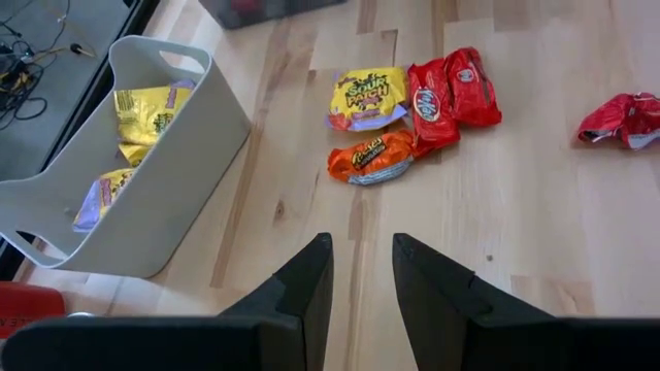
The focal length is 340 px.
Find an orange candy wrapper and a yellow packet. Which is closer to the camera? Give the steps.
Orange candy wrapper: pixel (367, 164), depth ≈ 25.7 cm
Yellow packet: pixel (369, 98), depth ≈ 28.8 cm
Depths: 25.7 < 28.8
Closer to the camera: orange candy wrapper
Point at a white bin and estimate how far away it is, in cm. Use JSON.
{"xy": [129, 245], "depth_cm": 24.5}
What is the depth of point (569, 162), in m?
0.230
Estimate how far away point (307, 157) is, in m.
0.294
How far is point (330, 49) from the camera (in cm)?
34.5
